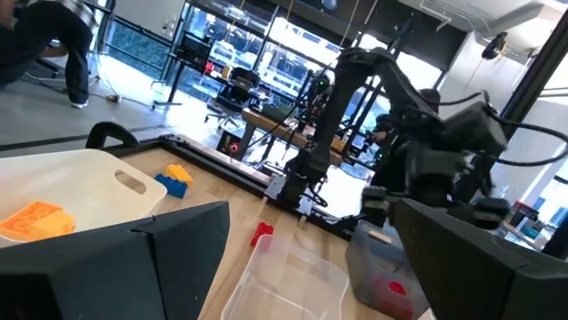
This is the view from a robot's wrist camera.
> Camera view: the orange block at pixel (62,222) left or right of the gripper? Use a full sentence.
To center on the orange block at pixel (62,222), the arm must translate left.
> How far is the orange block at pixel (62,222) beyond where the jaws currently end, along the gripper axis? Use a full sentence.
The approach depth from the fingertips to the orange block at pixel (62,222) is about 15.7 centimetres.
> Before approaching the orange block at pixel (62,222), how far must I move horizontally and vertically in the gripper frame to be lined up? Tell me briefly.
Go 24.2 centimetres to the left and 10.3 centimetres down.
